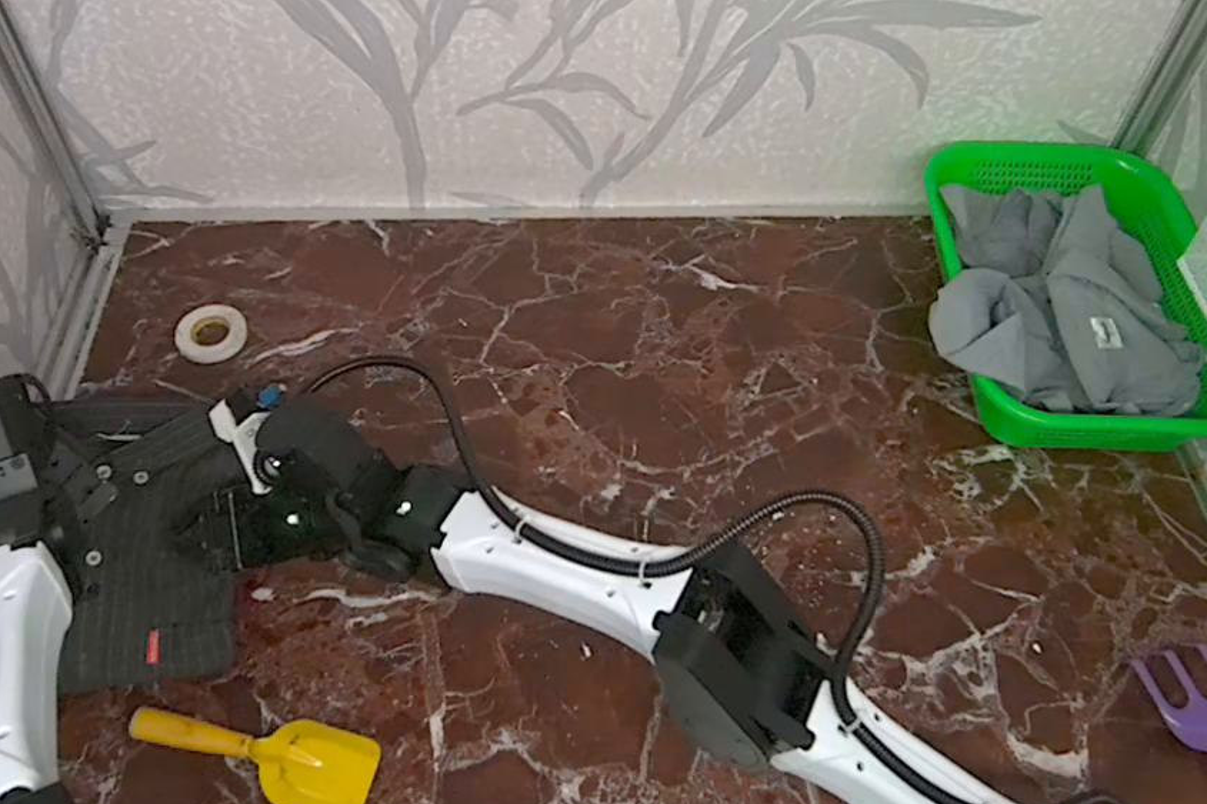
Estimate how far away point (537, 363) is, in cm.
111.5
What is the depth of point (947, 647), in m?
0.92
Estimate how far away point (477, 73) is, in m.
1.14
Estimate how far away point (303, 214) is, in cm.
125.8
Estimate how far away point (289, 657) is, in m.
0.91
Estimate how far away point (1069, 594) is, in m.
0.95
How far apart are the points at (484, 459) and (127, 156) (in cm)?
56.8
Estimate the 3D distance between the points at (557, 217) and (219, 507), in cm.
57.6
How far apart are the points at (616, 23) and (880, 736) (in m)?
0.73
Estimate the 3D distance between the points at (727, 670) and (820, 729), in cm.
8.0
